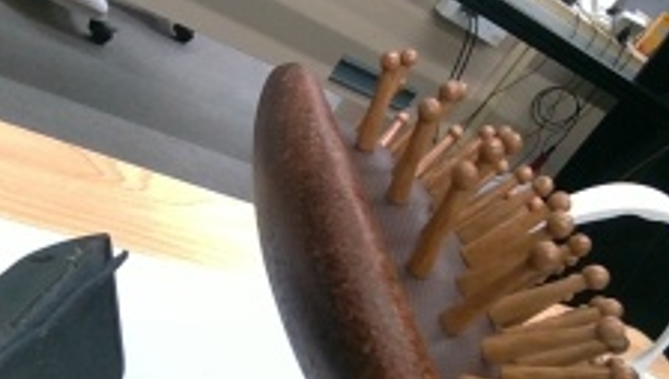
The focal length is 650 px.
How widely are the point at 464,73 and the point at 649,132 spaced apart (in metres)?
0.422

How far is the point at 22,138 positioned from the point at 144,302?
12.9 cm

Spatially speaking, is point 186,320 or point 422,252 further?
point 186,320

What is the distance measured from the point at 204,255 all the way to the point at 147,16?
1897mm

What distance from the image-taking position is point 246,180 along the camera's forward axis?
1.635m

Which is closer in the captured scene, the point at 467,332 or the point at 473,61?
the point at 467,332

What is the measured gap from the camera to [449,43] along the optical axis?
1.469 metres

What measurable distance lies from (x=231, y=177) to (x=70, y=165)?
1271 mm

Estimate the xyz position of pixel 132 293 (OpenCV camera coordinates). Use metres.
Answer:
(-0.083, 0.043, 0.265)

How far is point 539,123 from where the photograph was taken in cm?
164.5

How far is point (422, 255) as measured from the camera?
2.67 inches

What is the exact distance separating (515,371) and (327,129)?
36 mm

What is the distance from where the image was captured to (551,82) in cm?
157.7

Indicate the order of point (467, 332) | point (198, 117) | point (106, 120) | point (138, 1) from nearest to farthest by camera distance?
point (467, 332), point (138, 1), point (106, 120), point (198, 117)

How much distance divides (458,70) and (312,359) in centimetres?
150.1

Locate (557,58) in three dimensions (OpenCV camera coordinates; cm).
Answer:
(40.1, -23.6, 118.0)

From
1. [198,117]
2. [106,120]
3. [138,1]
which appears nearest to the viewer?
[138,1]

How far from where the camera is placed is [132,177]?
35.8cm

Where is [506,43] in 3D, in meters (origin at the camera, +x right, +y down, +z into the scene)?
(0.388, -0.329, 1.483)

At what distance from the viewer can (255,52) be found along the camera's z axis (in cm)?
140.0

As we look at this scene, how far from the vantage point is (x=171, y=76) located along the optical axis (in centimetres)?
185.3

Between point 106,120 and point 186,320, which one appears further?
point 106,120

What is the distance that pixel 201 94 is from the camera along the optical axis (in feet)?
6.119
